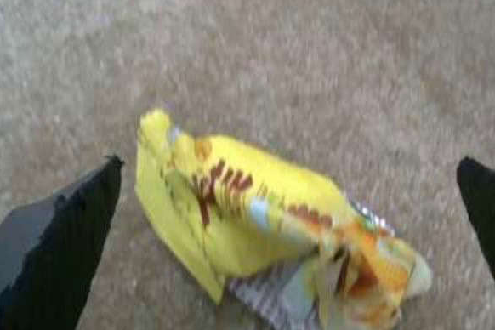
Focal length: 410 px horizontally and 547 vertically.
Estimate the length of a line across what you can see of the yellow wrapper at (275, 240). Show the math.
Real size ≈ 10.3 cm
Opposite edges: (136, 185), (408, 294)
Apparent size = √((408 - 136)² + (294 - 185)²) = 293 px
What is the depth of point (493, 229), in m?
0.106
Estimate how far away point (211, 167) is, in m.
0.147
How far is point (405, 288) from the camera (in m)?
0.145
